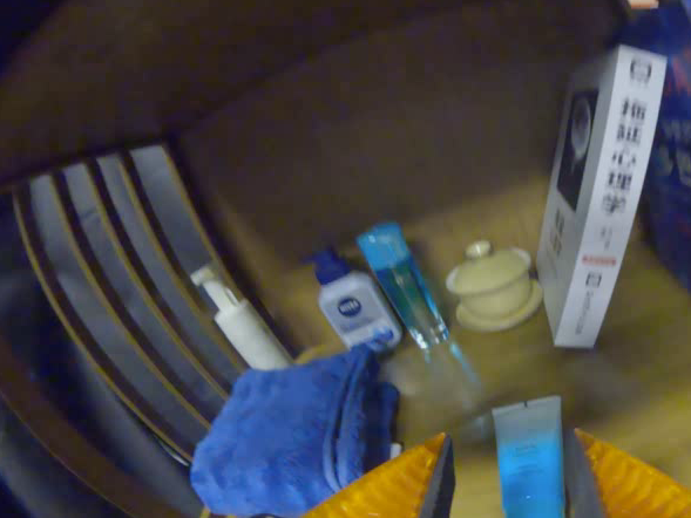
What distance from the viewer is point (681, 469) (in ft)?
0.36

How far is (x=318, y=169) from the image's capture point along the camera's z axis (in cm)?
40.8

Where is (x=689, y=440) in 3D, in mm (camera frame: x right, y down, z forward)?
(175, 116, 123)

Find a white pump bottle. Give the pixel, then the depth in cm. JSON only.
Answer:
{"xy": [242, 324], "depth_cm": 38.3}

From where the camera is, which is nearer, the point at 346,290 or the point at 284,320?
the point at 346,290

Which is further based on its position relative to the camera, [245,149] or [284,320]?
[284,320]

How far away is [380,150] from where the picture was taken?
1.264 ft

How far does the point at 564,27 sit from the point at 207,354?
52.5cm

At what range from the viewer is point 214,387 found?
13.97 inches

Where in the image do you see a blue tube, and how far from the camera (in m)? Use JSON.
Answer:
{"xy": [533, 469], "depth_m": 0.148}

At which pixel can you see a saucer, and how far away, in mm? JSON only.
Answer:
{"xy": [503, 324], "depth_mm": 308}

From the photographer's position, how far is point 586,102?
231 millimetres

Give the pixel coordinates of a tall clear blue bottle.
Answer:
[406, 285]

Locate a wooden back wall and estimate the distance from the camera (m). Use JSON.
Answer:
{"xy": [381, 115], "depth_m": 0.372}

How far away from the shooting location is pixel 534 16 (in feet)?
0.95

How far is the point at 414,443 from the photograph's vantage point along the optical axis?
0.813 feet

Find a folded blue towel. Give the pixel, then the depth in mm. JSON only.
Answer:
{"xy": [291, 433], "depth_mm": 242}

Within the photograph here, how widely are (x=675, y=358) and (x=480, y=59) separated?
14.19 inches

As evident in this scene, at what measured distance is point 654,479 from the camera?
0.213 feet

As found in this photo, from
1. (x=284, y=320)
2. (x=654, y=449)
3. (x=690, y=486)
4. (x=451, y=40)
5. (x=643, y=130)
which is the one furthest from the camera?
(x=284, y=320)

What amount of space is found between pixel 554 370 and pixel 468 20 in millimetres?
392

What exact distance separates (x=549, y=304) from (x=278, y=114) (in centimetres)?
35.6

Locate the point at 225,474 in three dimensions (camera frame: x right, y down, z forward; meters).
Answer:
(-0.108, 0.166, 0.233)
